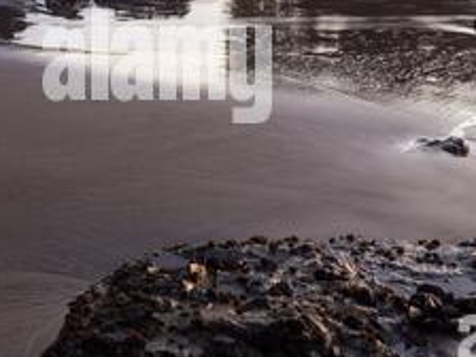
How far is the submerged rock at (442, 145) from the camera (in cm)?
400.8
